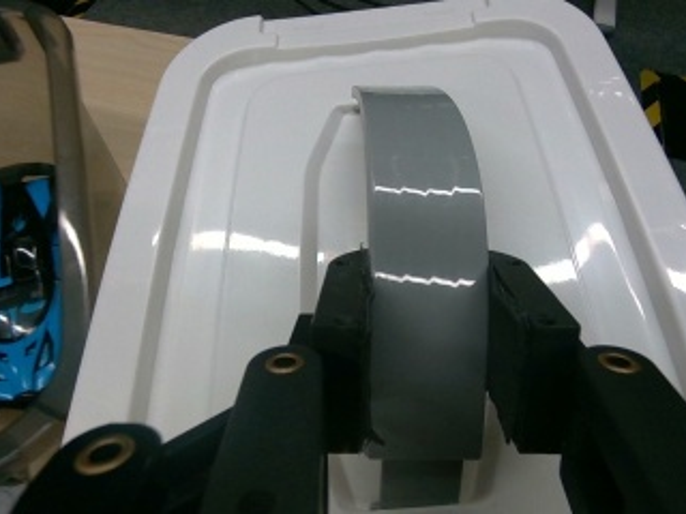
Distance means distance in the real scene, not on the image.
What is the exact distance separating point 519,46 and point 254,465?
181 mm

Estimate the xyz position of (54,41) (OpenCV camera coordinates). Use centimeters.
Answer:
(-14.2, -10.7, 24.3)

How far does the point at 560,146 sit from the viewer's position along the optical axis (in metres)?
0.153

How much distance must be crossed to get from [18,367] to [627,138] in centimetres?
33.3

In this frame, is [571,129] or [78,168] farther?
[78,168]

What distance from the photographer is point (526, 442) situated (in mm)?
72

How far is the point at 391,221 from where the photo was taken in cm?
8.9

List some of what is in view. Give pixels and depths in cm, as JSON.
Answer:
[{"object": "car", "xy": [1, 281], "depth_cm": 31.6}, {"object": "lid", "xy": [219, 225], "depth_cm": 15.3}, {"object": "box wall", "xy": [65, 161], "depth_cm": 20.1}, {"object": "grey arched handle", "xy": [423, 202], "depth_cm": 9.0}]

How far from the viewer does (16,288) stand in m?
0.314

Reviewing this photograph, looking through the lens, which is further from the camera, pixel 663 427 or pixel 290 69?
pixel 290 69

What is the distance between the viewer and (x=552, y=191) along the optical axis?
141 millimetres

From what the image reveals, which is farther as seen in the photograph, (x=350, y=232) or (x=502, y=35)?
(x=502, y=35)

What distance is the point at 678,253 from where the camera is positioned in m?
0.111

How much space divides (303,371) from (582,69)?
156mm

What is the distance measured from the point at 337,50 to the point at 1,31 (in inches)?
7.93

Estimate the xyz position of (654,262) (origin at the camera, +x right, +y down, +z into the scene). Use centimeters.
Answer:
(7.9, 0.1, 11.2)

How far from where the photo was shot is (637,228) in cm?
12.1

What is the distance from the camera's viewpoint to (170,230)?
14.8cm
